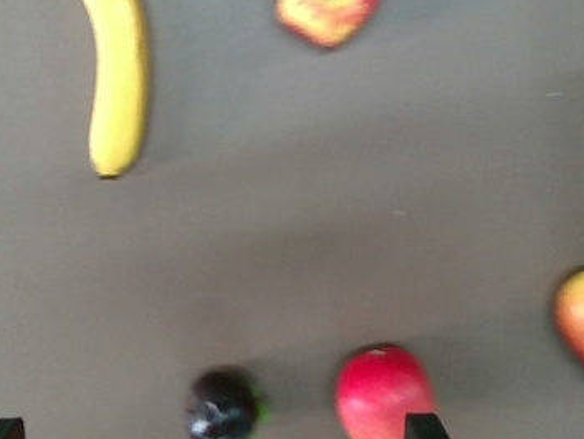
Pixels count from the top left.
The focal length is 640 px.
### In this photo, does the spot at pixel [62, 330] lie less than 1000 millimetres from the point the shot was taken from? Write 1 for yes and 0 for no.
1

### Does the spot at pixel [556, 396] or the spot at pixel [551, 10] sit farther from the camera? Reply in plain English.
Probably the spot at pixel [556, 396].

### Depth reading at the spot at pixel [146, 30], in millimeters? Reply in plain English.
I'd say 457 millimetres.

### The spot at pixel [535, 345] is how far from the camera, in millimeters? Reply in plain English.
About 549 millimetres.

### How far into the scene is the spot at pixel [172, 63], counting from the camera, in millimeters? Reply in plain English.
Depth: 476 millimetres.

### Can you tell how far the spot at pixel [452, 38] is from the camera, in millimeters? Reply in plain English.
Maybe 476 millimetres.

